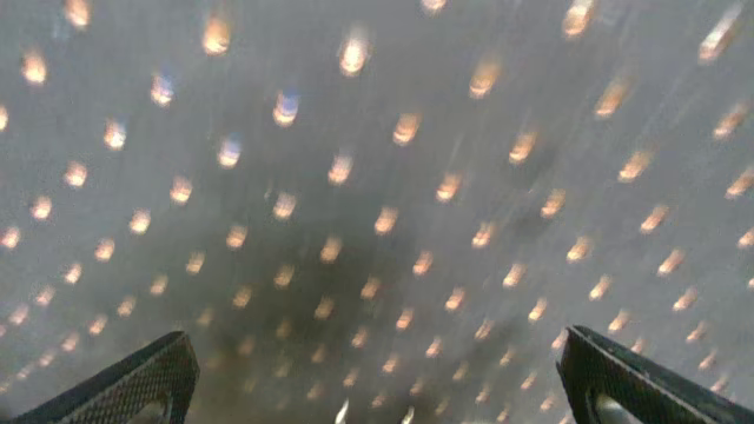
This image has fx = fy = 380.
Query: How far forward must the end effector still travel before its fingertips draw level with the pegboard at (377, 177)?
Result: About 0.6 inches along the axis.
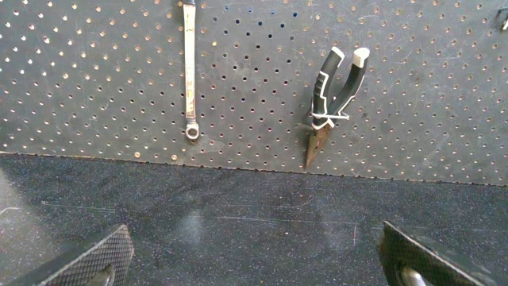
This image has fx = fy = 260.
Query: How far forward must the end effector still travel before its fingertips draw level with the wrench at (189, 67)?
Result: About 9.6 inches along the axis.
